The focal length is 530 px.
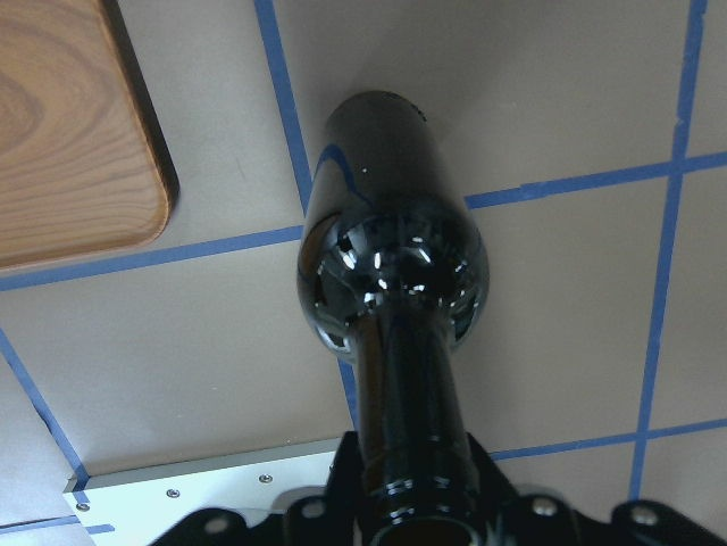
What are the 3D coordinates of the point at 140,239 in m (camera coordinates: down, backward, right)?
(-0.023, -0.341, -0.146)

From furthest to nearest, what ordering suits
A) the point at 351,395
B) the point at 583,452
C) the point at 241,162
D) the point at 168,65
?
the point at 583,452
the point at 351,395
the point at 241,162
the point at 168,65

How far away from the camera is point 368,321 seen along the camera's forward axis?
0.542 feet

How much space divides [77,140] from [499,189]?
26.0 cm

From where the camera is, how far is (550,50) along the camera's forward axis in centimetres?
30.4

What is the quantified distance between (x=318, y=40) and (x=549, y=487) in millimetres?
422

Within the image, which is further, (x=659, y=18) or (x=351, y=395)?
(x=351, y=395)

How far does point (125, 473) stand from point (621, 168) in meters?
0.447

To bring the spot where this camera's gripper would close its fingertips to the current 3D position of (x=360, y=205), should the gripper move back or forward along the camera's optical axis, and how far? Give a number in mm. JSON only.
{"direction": "forward", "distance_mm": 24}

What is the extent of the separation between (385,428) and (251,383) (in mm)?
297

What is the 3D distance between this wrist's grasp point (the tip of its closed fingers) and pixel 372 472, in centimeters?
4.2

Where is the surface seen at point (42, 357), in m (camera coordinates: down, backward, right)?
(0.060, -0.385, -0.237)

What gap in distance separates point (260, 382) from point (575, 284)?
0.807 feet

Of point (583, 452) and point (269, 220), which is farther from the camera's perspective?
point (583, 452)

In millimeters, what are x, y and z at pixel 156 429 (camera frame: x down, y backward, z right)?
(124, -423, -169)

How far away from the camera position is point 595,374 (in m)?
0.421

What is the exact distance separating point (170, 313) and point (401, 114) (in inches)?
8.48

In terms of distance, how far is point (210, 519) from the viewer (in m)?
0.107

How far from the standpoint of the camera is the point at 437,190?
0.194 m

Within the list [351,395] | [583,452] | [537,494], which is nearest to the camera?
[537,494]

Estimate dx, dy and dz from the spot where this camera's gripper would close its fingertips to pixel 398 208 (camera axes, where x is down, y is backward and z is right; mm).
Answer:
(-80, -18, -2)

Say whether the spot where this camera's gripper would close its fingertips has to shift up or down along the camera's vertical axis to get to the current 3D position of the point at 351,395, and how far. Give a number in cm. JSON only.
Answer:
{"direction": "down", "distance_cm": 3.8}

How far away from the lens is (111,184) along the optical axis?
1.064 ft

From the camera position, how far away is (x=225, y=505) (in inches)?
17.71

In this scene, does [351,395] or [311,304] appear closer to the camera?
[311,304]

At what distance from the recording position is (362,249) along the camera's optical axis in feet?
0.573

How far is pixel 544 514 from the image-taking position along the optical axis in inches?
4.19
